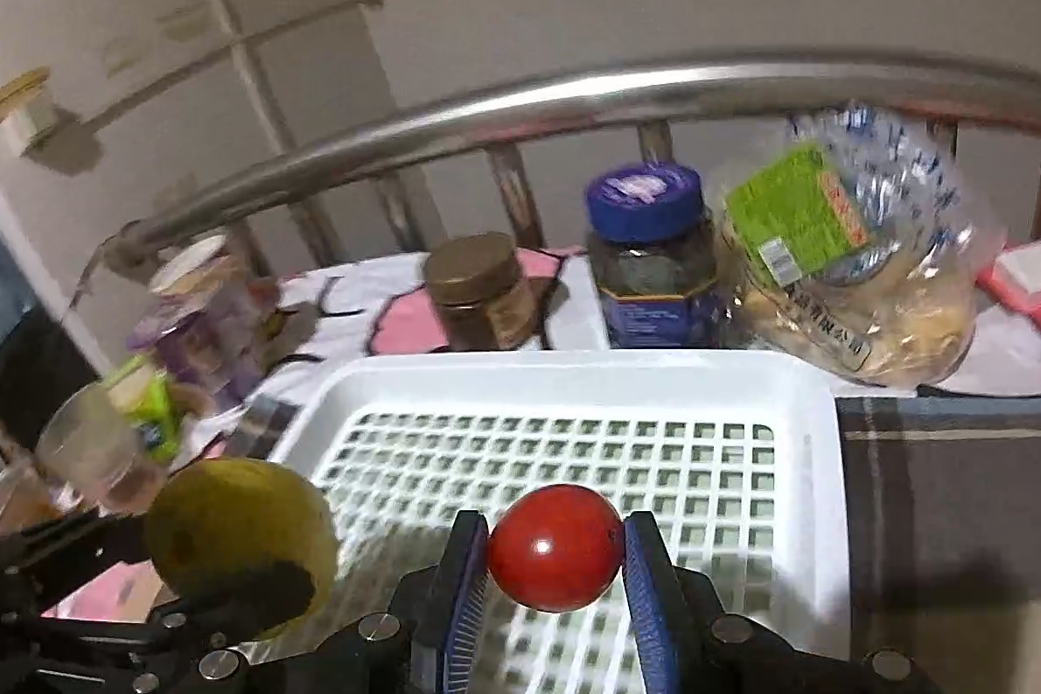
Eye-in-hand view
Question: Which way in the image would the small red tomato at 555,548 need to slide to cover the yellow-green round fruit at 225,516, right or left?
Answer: Left

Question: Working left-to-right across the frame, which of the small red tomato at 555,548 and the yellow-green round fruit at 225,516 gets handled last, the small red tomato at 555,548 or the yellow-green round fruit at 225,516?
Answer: The small red tomato

